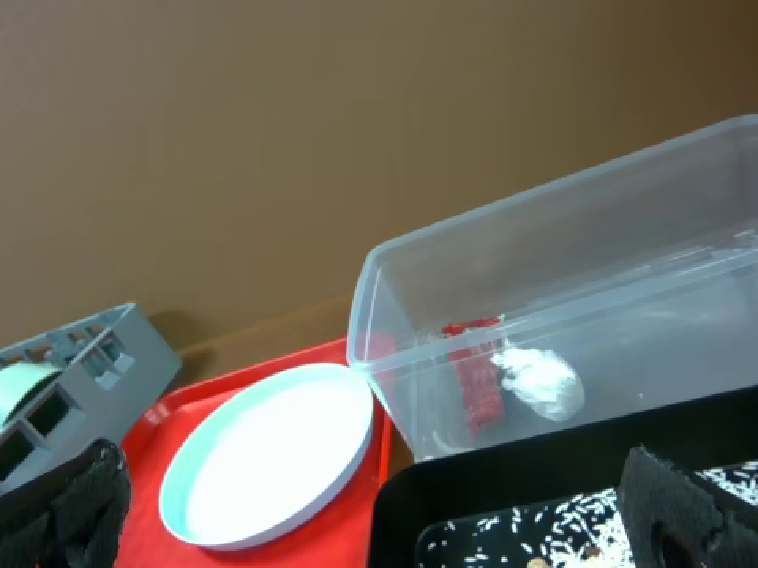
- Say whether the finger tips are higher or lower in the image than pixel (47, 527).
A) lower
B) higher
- B
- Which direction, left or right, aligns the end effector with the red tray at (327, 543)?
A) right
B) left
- B
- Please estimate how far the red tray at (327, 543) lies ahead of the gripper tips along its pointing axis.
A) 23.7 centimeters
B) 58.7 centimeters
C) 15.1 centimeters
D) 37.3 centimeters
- C
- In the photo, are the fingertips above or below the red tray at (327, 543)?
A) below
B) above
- B
